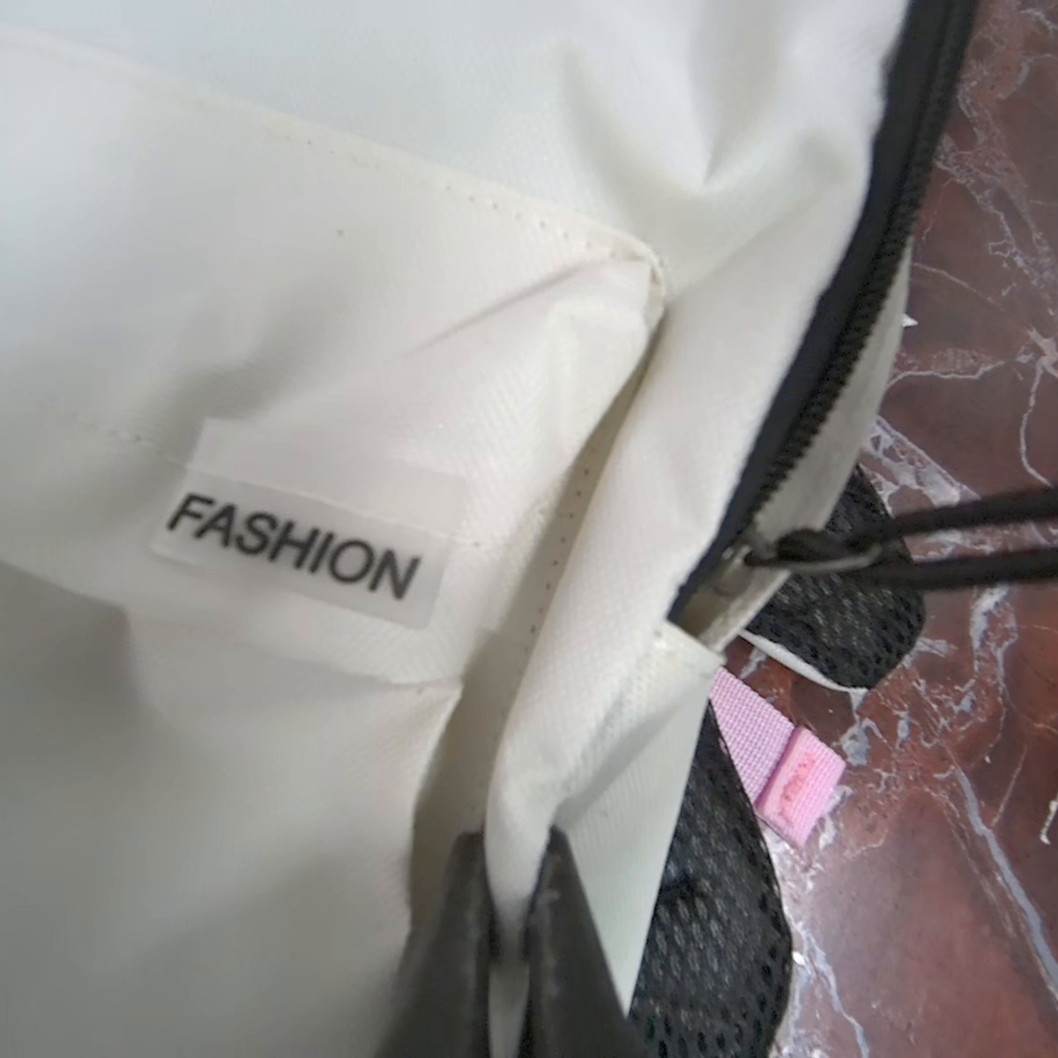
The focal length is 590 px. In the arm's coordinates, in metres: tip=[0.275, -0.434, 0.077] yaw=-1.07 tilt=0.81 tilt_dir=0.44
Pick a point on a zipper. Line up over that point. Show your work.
Zipper: pixel (924, 71)
Spot straight below the gripper: (498, 817)
Error right in the image ≈ 0.054 m
Error up in the image ≈ 0.098 m
Image right, in the arm's axes = (cos(yaw), sin(yaw)) = (cos(-1.07), sin(-1.07)) = (0.480, -0.877)
Image up, in the arm's axes = (-sin(yaw), cos(yaw)) = (0.877, 0.480)
Move = error right × image right + error up × image up = 0.054 × (0.480, -0.877) + 0.098 × (0.877, 0.480) = (0.112, 0.000) m
New position = tip + move = (0.275, -0.434) + (0.112, 0.000) = (0.387, -0.434) m
Distance to move = √(0.112² + 0.000²) = 0.112 m
Already lined up (within 0.02 m)? 0.112 ≥ 0.02, so no
